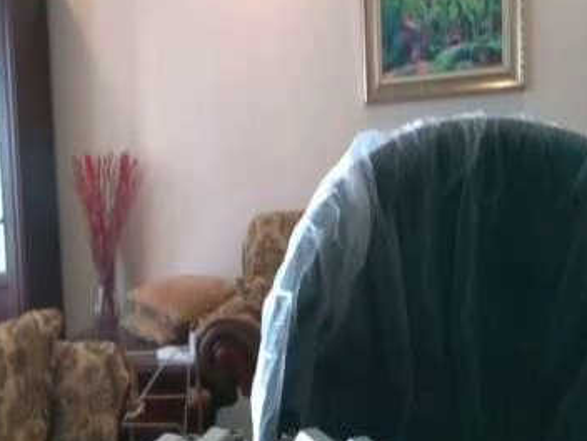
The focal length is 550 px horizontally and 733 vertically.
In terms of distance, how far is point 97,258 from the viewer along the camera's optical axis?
282.2cm

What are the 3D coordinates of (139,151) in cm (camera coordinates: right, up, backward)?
(-88.7, 29.6, -300.7)

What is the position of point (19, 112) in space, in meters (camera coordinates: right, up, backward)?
(-1.428, 0.421, -2.663)

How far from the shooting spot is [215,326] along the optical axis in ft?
6.857

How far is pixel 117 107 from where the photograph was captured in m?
3.016

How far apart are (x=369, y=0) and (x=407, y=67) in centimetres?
32.7

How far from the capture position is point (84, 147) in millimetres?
3030

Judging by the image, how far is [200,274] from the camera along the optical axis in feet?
9.750

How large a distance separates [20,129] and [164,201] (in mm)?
806

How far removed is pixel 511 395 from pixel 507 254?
0.049 m

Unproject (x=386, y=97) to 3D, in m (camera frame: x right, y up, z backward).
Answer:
(0.462, 0.476, -2.914)

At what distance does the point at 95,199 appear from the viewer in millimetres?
2832

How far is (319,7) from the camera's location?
2933 millimetres

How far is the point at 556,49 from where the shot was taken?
287.4cm

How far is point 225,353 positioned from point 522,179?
1902mm

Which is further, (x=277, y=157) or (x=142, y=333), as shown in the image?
(x=277, y=157)

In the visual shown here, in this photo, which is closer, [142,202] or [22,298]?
[22,298]

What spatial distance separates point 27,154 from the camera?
8.925 feet

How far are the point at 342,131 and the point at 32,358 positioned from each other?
1.832 meters

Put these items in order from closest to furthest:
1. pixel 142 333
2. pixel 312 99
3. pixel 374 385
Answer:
pixel 374 385 → pixel 142 333 → pixel 312 99

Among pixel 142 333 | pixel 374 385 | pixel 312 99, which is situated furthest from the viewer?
pixel 312 99

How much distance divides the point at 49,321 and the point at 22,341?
0.097m

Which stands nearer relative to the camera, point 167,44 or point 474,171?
point 474,171
